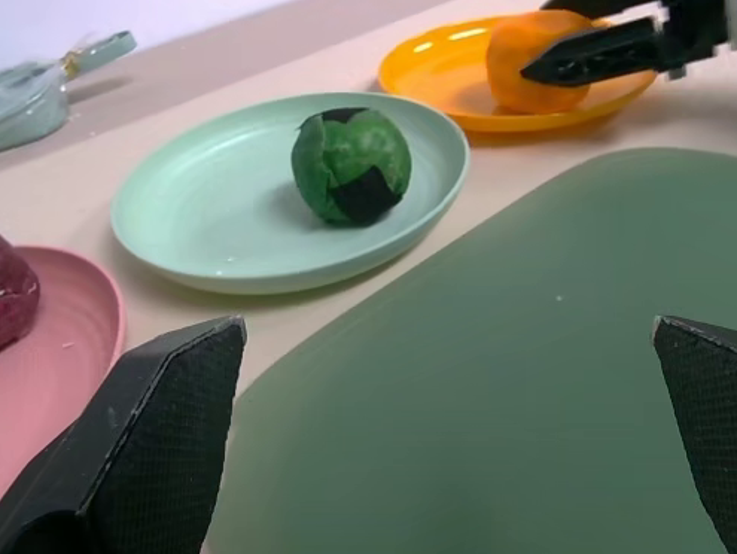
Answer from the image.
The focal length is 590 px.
Verify: point (384, 109) has smaller depth from the camera than point (33, 279). no
Tell me if point (55, 224) is nearer to the camera than 700 millimeters. yes
Check the photo: how much farther is point (8, 24) than point (521, 209)? 237 millimeters
Point (33, 279) to point (521, 209), how far? 231 millimeters
